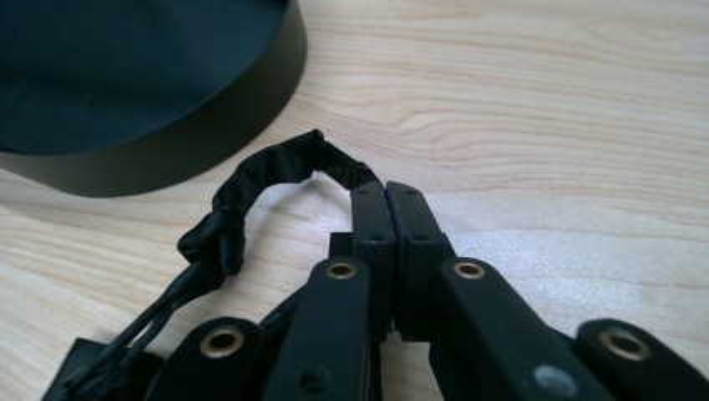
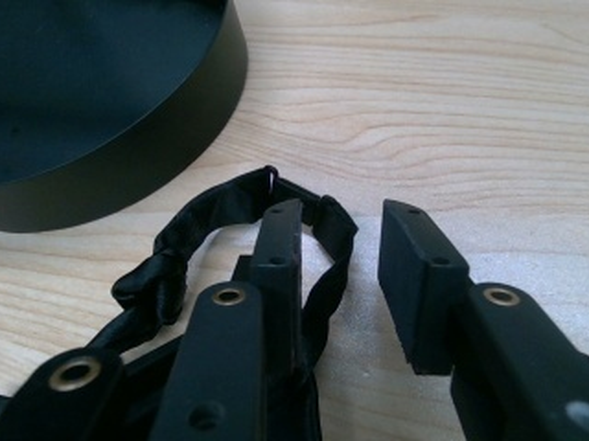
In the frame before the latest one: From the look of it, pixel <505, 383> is 4.8 cm from the camera.
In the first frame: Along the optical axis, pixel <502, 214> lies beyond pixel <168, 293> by 3.3 cm.
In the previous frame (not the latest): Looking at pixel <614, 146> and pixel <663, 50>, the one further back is pixel <663, 50>.
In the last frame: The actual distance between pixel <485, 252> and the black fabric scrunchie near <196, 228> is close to 8.6 cm.
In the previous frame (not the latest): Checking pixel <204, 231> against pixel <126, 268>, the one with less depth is pixel <204, 231>.
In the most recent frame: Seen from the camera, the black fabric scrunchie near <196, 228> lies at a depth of 10.8 cm.
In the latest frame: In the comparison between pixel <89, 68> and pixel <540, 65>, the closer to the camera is pixel <540, 65>.
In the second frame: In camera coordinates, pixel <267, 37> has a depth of 18.6 cm.
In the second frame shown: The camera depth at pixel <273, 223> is 9.1 cm.
